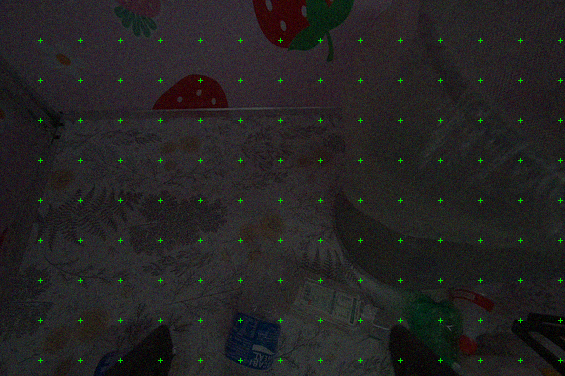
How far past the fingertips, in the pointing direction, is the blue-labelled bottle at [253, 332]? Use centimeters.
11.4
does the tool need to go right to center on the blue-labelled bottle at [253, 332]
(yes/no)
no
